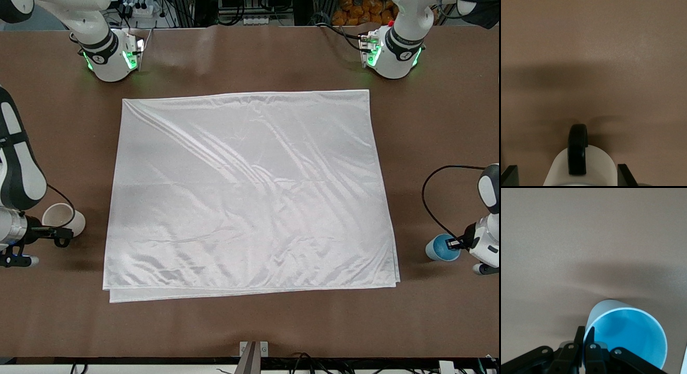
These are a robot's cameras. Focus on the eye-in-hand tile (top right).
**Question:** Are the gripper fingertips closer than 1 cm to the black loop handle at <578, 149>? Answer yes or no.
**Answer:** no

